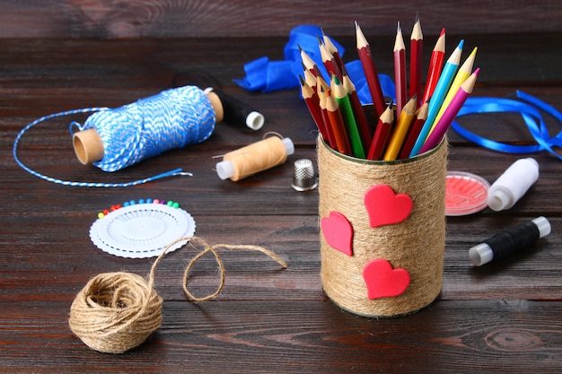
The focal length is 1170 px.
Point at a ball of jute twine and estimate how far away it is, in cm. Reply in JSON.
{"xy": [135, 301], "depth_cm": 81.6}
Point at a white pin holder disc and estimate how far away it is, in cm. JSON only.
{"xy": [142, 230], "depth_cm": 95.3}
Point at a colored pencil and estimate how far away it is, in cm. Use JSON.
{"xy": [439, 95], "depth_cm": 77.7}
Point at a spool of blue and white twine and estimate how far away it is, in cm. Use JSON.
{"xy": [140, 131], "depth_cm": 106.1}
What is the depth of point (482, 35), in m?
1.372
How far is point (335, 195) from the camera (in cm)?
79.9
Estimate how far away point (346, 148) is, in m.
0.779
